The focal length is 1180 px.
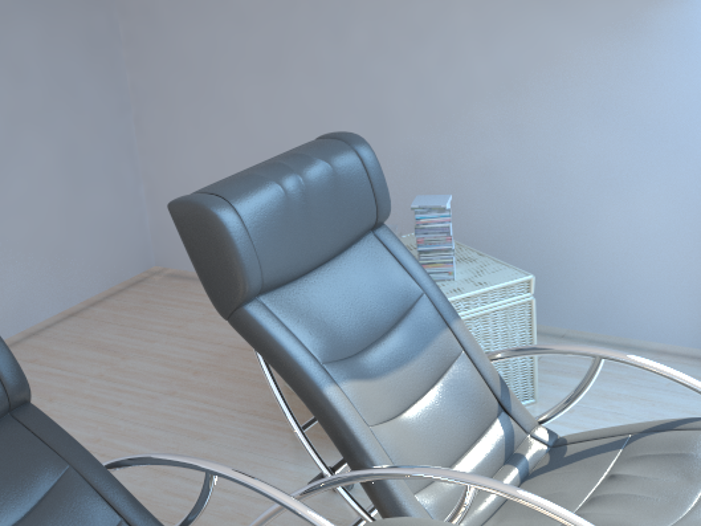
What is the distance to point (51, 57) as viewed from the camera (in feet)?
17.9

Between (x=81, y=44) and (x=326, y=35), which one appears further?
(x=81, y=44)

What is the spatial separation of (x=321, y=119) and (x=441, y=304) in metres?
2.11

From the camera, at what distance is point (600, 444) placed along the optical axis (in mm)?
3200

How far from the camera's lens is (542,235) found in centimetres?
491

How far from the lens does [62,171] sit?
5.60 m

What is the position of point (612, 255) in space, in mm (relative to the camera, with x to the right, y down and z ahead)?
(1051, -31, 4764)

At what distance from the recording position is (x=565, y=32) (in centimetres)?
457

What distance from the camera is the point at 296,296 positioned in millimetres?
3104

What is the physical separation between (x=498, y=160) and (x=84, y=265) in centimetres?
217

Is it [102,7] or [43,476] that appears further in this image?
[102,7]

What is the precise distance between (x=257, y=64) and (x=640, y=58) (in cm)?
180

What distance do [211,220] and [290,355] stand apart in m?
0.39

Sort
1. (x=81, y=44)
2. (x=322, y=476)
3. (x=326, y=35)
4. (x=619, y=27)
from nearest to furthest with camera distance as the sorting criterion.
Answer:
(x=322, y=476)
(x=619, y=27)
(x=326, y=35)
(x=81, y=44)

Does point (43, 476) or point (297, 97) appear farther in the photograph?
point (297, 97)

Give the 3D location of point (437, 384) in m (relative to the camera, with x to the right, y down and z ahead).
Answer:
(0.24, 0.34, 3.29)

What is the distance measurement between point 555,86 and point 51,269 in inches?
100

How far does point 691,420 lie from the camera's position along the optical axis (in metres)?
3.12

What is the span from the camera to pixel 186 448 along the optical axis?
4337 millimetres

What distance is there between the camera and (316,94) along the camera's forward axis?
5296 millimetres

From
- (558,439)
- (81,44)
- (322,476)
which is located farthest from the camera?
(81,44)

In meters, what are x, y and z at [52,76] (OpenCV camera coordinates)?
(-1.40, -0.88, 5.48)

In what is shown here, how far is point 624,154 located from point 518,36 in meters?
0.62
